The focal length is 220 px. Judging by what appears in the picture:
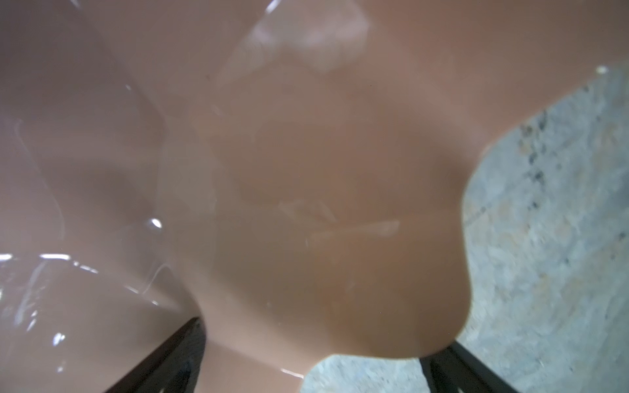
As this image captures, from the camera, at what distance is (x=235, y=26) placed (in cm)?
6.3

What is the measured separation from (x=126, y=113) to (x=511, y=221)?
0.18 m

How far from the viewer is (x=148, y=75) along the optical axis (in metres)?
0.06

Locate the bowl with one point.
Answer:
(306, 170)

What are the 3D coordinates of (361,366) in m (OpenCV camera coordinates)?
(0.031, 0.092, 0.132)

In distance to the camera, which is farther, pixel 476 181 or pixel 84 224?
pixel 476 181

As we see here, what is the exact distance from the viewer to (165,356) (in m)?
0.07

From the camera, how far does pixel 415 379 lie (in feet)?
0.47

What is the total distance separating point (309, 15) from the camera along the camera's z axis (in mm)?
66

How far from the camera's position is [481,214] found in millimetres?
115

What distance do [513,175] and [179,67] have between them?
150mm

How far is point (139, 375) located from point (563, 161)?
199 millimetres

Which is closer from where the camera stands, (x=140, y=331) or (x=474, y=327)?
(x=140, y=331)

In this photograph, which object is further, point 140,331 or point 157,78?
point 140,331

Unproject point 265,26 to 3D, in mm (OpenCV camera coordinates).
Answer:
(-13, -48, 65)

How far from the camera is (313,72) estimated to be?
0.231 ft

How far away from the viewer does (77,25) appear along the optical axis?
0.187 feet

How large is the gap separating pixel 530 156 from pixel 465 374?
0.340ft
